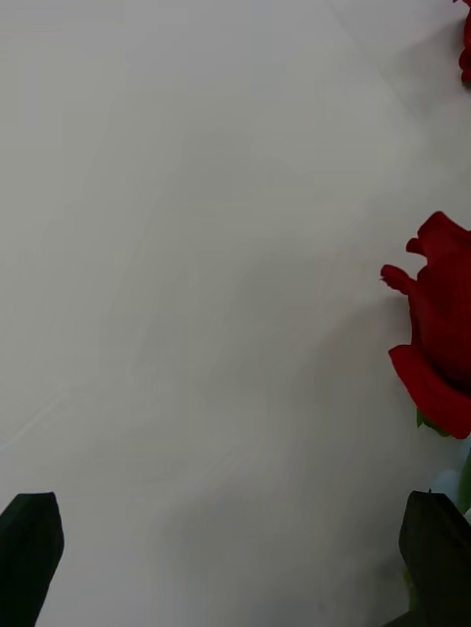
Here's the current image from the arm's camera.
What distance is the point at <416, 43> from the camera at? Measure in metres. It's about 0.213 m away.
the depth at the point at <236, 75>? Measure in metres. Approximately 0.211 m.
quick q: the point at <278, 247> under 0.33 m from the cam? Yes.
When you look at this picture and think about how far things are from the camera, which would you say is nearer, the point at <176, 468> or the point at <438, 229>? The point at <438, 229>, I think.
